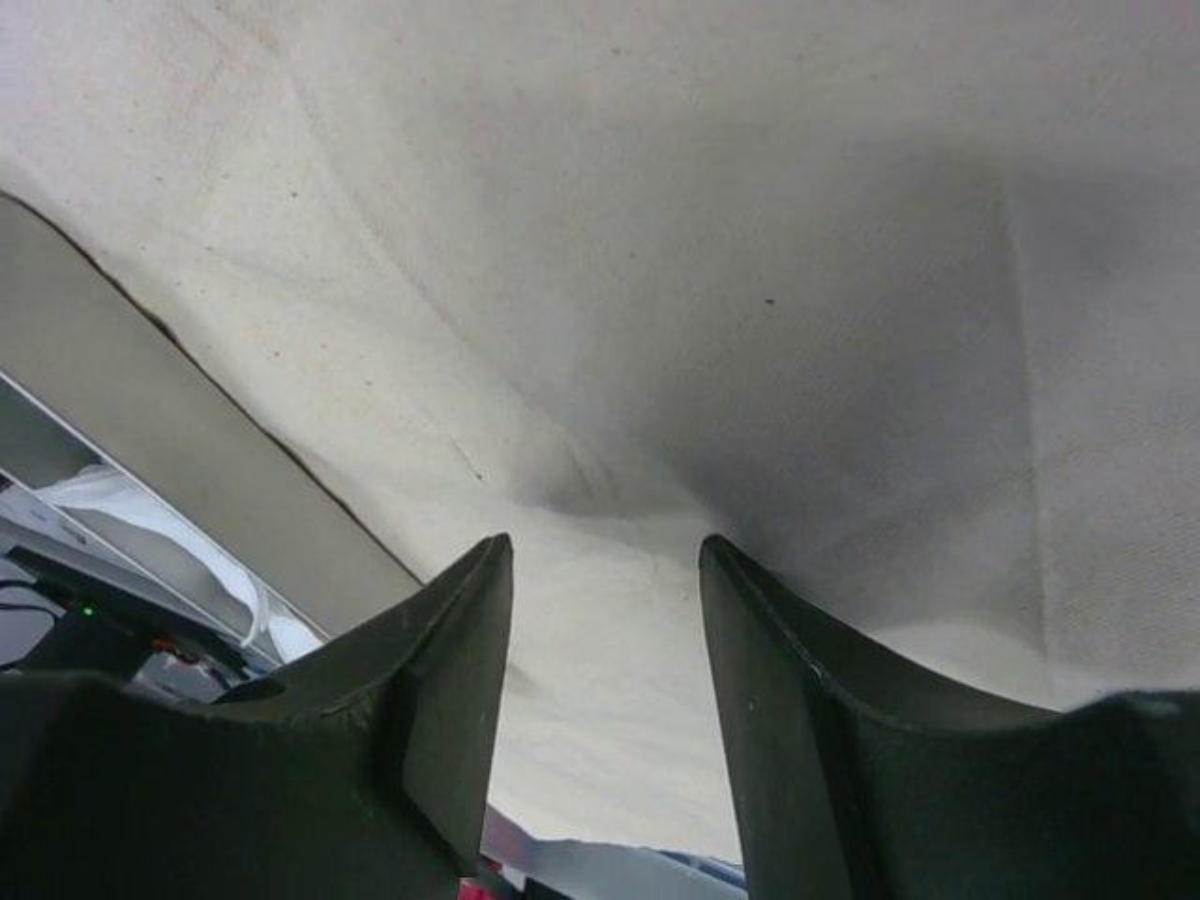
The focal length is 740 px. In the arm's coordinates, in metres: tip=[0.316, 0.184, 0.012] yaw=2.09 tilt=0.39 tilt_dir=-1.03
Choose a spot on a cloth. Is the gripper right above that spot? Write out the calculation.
Cloth: pixel (822, 280)
Where the gripper would land: (616, 532)
Offset right in the picture ~ 0.028 m
Offset up in the picture ~ 0.073 m
Picture right, in the arm's axes = (cos(yaw), sin(yaw)) = (cos(2.09), sin(2.09)) = (-0.496, 0.868)
Picture up, in the arm's axes = (-sin(yaw), cos(yaw)) = (-0.868, -0.496)
Move = offset right * picture right + offset up * picture up = 0.028 * (-0.496, 0.868) + 0.073 * (-0.868, -0.496) = (-0.077, -0.012) m
New position = tip + move = (0.316, 0.184) + (-0.077, -0.012) = (0.239, 0.172) m
Distance to move = sqrt((-0.077)**2 + (-0.012)**2) = 0.078 m
Lined up (within 0.02 m)? 0.078 >= 0.02, so no
